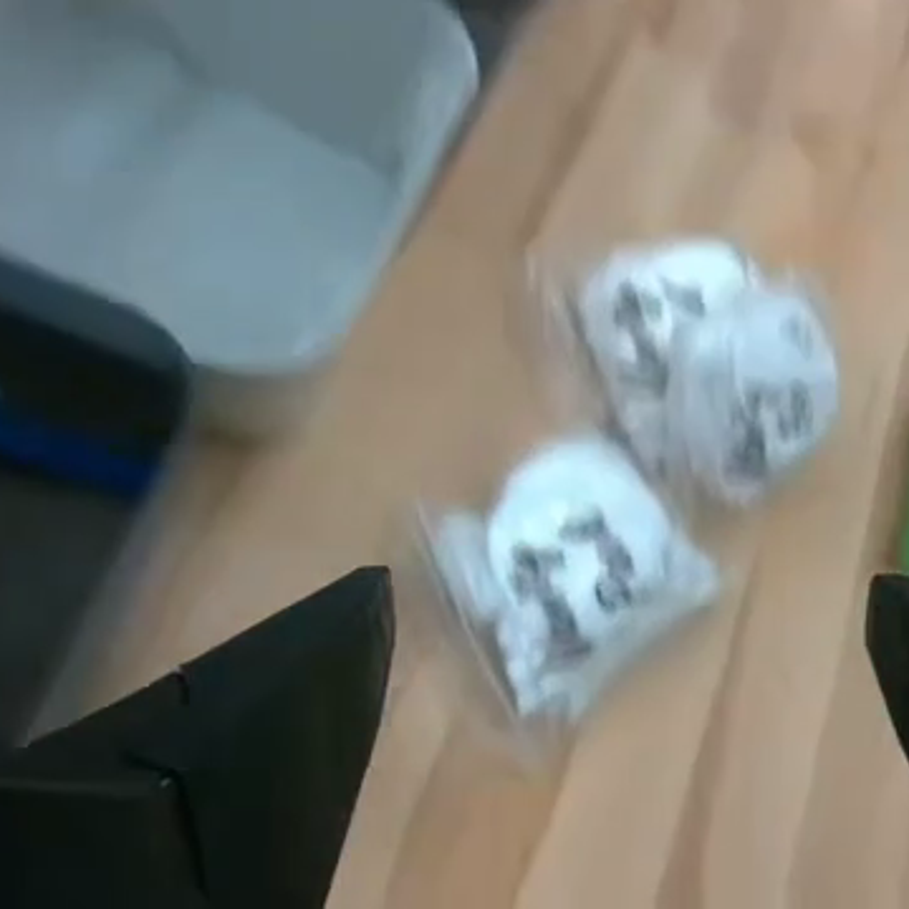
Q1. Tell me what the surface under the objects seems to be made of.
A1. It seems to be made of wood, or something with a wood-grain finish.

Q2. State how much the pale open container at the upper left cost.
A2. Can't tell from the photo.

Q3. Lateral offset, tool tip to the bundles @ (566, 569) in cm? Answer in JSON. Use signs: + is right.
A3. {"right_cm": -0.8}

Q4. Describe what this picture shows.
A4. A blurry view past dark gripper fingers shows white round items with dark markings in clear plastic packaging on a light brown wood-grain surface, with a pale open container and a dark object with a blue part on the left.

